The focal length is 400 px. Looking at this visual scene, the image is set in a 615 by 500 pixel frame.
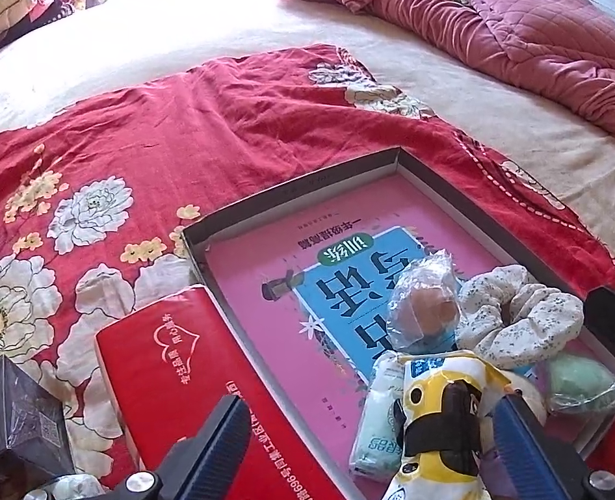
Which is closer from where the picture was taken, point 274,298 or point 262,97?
point 274,298

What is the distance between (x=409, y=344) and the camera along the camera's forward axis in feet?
0.750

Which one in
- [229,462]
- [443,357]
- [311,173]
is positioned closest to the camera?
[229,462]

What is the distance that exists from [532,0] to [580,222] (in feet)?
2.032

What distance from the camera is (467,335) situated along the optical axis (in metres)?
0.252

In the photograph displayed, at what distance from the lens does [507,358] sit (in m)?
0.218

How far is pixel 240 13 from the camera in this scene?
874 millimetres

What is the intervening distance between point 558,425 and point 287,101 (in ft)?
1.473

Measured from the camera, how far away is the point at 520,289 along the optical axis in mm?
265

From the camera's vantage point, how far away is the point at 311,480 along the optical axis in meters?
0.138

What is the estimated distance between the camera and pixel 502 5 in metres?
0.651

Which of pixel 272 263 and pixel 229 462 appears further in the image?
pixel 272 263

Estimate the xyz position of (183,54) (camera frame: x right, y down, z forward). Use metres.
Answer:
(-0.248, -0.372, 0.674)

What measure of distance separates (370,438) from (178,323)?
0.116 metres

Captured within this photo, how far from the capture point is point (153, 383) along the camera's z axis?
16.4cm

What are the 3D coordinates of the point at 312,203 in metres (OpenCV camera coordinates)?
(0.004, -0.042, 0.358)

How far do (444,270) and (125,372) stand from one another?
0.642 ft

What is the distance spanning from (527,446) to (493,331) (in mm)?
182

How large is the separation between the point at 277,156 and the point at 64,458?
34.4 cm

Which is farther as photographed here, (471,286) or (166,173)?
(166,173)

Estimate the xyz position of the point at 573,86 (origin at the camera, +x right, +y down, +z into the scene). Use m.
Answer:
(0.421, -0.289, 0.514)

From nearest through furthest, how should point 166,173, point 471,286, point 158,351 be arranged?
point 158,351, point 471,286, point 166,173

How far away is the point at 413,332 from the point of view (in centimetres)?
22.7
